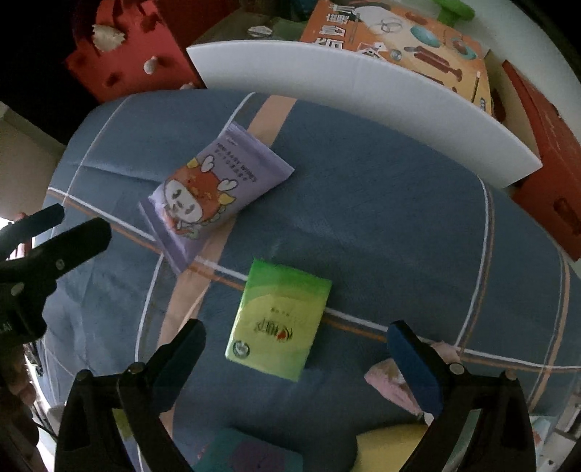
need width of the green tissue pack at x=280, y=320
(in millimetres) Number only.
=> 45
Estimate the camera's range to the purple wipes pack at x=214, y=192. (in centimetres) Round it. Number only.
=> 13
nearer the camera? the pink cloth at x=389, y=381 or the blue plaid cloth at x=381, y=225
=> pink cloth
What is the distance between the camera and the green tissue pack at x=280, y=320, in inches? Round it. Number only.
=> 5
